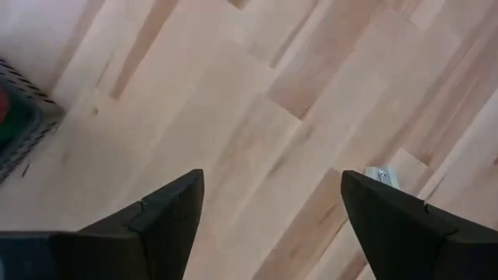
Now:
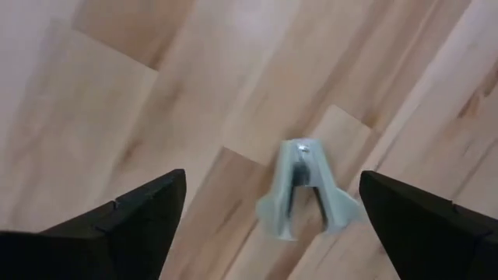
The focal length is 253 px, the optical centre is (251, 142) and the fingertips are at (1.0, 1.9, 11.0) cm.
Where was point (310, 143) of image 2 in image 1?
[386, 170]
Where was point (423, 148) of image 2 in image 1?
[467, 184]
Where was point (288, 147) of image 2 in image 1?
[371, 171]
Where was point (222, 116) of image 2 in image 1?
[332, 148]
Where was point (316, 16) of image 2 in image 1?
[394, 94]
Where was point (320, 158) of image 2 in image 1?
[393, 181]
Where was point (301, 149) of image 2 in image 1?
[381, 173]
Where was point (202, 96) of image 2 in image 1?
[323, 136]
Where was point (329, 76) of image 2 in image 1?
[400, 130]
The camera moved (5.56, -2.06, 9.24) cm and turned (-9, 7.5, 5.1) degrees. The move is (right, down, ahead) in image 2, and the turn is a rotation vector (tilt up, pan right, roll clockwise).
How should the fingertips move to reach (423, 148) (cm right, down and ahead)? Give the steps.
Match in image 1: (467, 184)
Lens distortion: small
Corrected for the turn = (467, 184) rotated by (9, -7.5, -5.1) degrees = (415, 126)
Parallax in y = 126 - 148 = -22 px
Pixels from centre = 126 - 142 = -16 px
Depth = (focal length * move down - pixels from centre * move ahead) / parallax = (253 * (-2.06) - (-16) * 9.24) / (-22) = (-521.18 - (-147.84)) / (-22) = -373.34 / (-22) = 17.0 cm
Right of the camera: about 11.8 cm
Down from the camera: about 0.4 cm
From the fingertips = (right, down, depth) - fingertips = (11.8, 0.4, 17.0) - (1.0, 1.9, 11.0) = (10.8, -1.5, 6.0) cm
Would closing now pinch that exact spot? no
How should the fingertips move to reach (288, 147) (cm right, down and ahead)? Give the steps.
Match in image 1: (371, 171)
Lens distortion: small
Corrected for the turn = (371, 171) rotated by (9, -7.5, -5.1) degrees = (333, 122)
Parallax in x = 333 - 288 = 45 px
Pixels from centre = 333 - 251 = 82 px
Depth = (focal length * move right - pixels from centre * move ahead) / parallax = (253 * 5.56 - 82 * 9.24) / 45 = (1406.68 - 757.68) / 45 = 649 / 45 = 14.4 cm
Right of the camera = (x - centre x) * depth / focal length = (288 - 251) * 14.4 / 253 = 2.1 cm
Down from the camera = (y - centre y) * depth / focal length = (147 - 142) * 14.4 / 253 = 0.3 cm
From the fingertips = (right, down, depth) - fingertips = (2.1, 0.3, 14.4) - (1.0, 1.9, 11.0) = (1.1, -1.6, 3.4) cm
Would closing now pinch that exact spot? no
